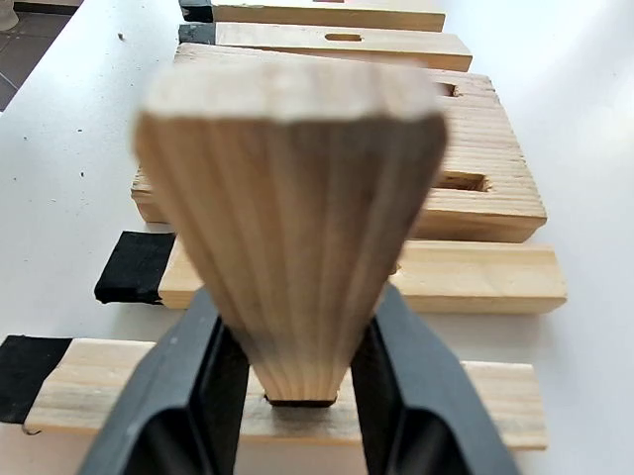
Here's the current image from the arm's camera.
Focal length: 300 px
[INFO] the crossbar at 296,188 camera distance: 0.043 m
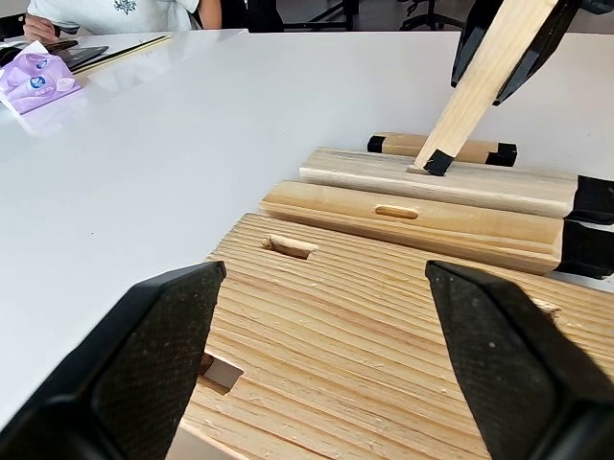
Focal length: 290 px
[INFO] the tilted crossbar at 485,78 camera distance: 0.181 m
